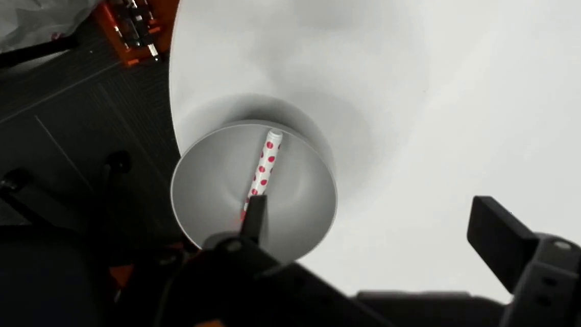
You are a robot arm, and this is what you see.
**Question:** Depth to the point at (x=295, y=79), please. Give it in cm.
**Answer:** ~39.8 centimeters

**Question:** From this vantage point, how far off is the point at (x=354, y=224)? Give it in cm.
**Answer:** ~48.5 centimeters

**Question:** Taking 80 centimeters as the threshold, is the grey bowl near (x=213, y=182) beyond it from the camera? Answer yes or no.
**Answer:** No

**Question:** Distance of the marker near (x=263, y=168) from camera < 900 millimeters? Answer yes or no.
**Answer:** Yes

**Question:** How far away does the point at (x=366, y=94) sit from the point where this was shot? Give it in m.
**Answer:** ~0.405 meters

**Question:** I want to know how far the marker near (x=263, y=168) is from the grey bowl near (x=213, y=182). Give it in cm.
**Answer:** ~6.1 centimeters

